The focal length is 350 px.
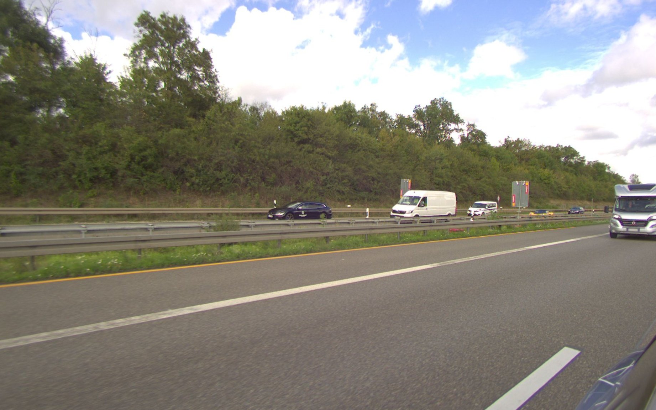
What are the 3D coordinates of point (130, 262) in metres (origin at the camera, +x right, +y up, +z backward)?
(-4.57, -1.29, -8.18)

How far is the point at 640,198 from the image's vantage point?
19628 mm

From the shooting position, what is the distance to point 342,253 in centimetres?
1075

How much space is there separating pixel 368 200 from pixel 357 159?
4.70 metres

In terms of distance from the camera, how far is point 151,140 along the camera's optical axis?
80.4 feet

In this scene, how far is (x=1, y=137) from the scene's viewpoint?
2191cm

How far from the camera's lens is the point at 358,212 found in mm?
33204

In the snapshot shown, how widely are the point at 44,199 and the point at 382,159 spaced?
33467mm

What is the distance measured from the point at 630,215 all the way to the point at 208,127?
2906 cm

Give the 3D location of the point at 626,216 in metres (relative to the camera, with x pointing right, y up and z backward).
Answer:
(14.46, -0.53, -17.21)

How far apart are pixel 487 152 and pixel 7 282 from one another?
7740 centimetres

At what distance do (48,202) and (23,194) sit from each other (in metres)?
1.15

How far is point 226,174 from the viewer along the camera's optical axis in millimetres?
27495

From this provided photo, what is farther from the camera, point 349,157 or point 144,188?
point 349,157

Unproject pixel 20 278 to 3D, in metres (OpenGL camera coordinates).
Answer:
(-5.86, -1.34, -6.72)

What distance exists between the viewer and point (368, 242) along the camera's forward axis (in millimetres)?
13125

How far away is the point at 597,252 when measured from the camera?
11534mm

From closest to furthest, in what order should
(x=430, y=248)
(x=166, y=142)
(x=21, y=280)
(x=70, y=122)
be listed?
1. (x=21, y=280)
2. (x=430, y=248)
3. (x=70, y=122)
4. (x=166, y=142)

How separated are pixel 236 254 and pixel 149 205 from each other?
46.0 feet

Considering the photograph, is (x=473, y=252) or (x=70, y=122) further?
(x=70, y=122)

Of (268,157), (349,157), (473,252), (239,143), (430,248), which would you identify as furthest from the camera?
(349,157)

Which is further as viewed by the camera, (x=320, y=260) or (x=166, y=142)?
(x=166, y=142)

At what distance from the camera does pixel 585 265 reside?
8932 millimetres
